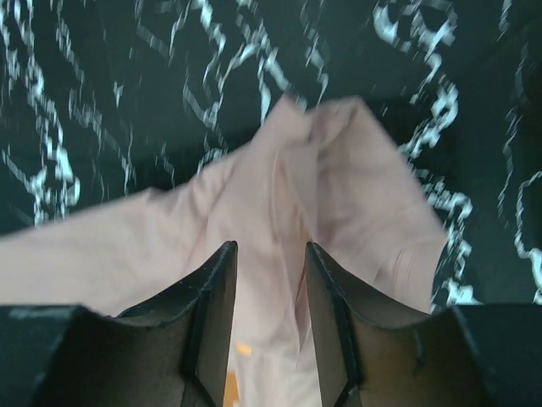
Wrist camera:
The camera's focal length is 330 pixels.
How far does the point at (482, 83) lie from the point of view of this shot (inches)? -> 9.2 inches
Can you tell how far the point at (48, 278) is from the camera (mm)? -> 309 millimetres
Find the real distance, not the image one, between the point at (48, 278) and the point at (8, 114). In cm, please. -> 15.9 centimetres
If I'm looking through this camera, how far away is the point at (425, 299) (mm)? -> 247 millimetres
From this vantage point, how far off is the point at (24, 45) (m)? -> 0.300 metres
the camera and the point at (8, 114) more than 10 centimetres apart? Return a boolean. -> true
